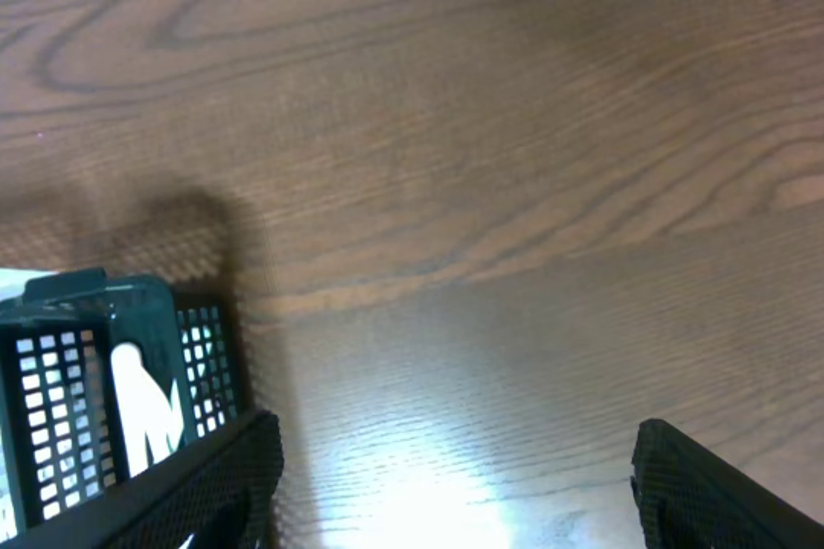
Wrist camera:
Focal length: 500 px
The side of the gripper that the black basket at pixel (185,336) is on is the left.
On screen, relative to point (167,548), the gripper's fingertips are higher.
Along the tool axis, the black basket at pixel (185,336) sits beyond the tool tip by 197 mm.
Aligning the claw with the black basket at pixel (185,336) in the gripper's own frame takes 173 mm to the left and 97 mm down.
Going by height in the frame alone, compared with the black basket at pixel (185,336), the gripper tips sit lower.
